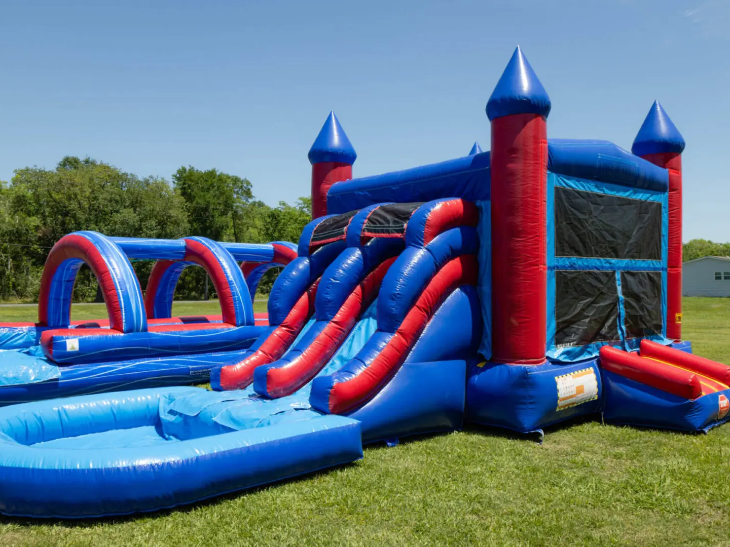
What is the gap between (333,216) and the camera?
736 cm

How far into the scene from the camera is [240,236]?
39342 mm

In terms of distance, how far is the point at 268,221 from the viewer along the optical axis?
3540 centimetres

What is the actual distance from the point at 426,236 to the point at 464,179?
1011 mm

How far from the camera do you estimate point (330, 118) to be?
8.50 meters

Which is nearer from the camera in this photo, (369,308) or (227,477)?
(227,477)

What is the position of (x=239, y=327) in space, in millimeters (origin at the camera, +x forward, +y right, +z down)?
(9112, -1804, 772)

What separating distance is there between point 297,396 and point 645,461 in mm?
2818

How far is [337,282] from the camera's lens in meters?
6.17

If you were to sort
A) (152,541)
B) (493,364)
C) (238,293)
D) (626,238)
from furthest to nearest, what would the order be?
(238,293)
(626,238)
(493,364)
(152,541)

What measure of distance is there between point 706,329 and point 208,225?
2687 centimetres

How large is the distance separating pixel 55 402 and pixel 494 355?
386 centimetres

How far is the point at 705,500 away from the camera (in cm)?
414

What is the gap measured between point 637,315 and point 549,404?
2.01 m

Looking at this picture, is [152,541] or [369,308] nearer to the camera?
[152,541]

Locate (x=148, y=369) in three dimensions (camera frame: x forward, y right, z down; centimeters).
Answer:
(808, -275, 123)

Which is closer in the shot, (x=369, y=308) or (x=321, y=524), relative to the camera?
(x=321, y=524)

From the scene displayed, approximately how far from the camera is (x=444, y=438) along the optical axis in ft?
18.3

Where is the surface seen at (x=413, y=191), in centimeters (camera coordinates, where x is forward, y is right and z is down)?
(692, 53, -88)

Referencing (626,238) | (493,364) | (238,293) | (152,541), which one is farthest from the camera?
(238,293)

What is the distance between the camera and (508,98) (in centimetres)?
580

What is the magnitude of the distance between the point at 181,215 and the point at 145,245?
965 inches

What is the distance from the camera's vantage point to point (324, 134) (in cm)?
839
